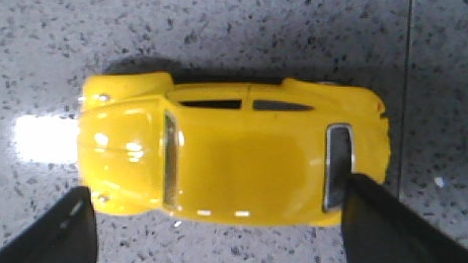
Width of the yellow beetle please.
0.044 metres
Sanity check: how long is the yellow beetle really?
0.102 metres
